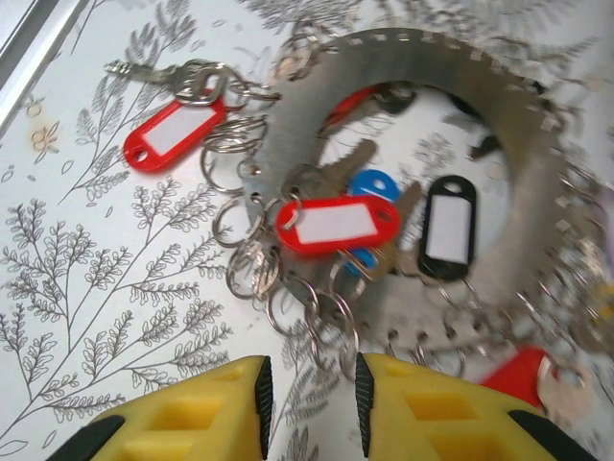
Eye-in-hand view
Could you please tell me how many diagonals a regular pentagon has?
A regular pentagon has five diagonals.
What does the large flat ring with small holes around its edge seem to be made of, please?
It seems to be made of grey metal.
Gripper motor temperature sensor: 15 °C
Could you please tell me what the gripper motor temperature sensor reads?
The gripper motor temperature sensor reads 15 °C.
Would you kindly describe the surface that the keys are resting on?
They are on a flat white surface decorated with dark line drawings of leafy stems.
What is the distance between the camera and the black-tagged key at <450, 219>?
16 centimetres
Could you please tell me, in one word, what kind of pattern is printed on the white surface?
Botanical
